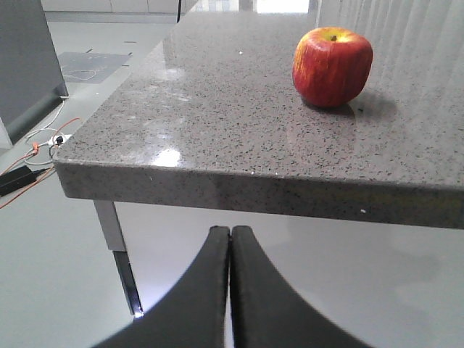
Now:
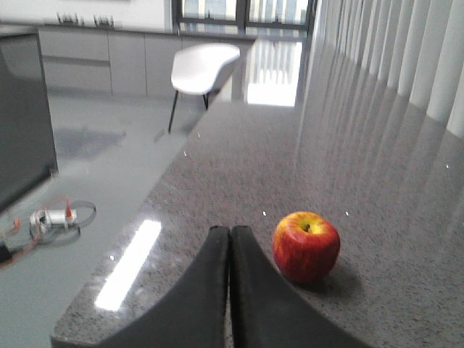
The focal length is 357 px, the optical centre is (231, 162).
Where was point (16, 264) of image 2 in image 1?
[40, 181]
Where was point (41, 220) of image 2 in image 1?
[58, 140]
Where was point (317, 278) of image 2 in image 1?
[345, 97]
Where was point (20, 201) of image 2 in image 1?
[35, 125]
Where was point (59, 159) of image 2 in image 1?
[68, 83]
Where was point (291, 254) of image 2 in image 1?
[316, 68]
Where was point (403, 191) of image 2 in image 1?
[439, 35]
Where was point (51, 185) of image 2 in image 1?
[63, 108]
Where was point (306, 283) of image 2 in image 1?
[333, 108]
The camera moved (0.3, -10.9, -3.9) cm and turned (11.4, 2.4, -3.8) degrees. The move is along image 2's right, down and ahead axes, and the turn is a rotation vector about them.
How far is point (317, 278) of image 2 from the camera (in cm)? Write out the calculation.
Match in image 1: (345, 97)
Lens distortion: small
Without the rotation = (345, 97) rotated by (-11.4, -2.4, 3.8) degrees = (329, 176)
Disparity in y = 176 − 278 = -102 px
Pixels from centre = 176 − 162 = 14 px
Depth = (focal length × move down − pixels from centre × move ahead) / disparity = (357 × (-10.9) − 14 × (-3.9)) / (-102) = (-3891.3 − (-54.6)) / (-102) = -3836.7 / (-102) = 37.6 cm
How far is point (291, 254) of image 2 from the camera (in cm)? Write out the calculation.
Match in image 1: (316, 68)
Lens distortion: small
Without the rotation = (316, 68) rotated by (-11.4, -2.4, 3.8) degrees = (302, 147)
Disparity in y = 147 − 254 = -107 px
Pixels from centre = 147 − 162 = -15 px
Depth = (focal length × move down − pixels from centre × move ahead) / disparity = (357 × (-10.9) − (-15) × (-3.9)) / (-107) = (-3891.3 − 58.5) / (-107) = -3949.8 / (-107) = 36.9 cm
